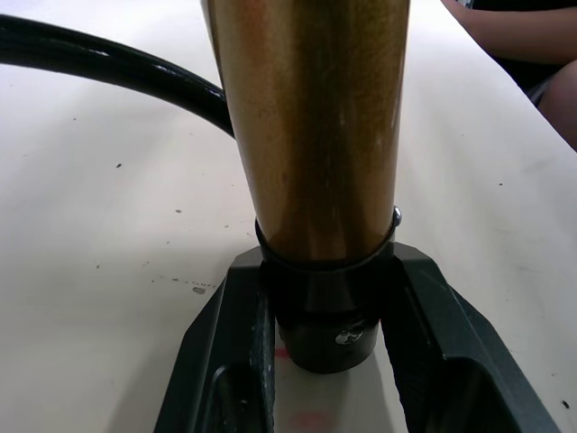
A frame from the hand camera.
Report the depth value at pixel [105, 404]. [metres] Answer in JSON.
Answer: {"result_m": 0.08}
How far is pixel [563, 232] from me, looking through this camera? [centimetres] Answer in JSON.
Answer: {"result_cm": 13}
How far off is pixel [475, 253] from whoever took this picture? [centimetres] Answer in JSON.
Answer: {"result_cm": 12}
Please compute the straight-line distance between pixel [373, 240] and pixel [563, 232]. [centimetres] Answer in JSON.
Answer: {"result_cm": 10}
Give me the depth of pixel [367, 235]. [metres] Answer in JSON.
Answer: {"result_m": 0.06}
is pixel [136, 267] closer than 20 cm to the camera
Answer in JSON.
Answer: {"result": true}
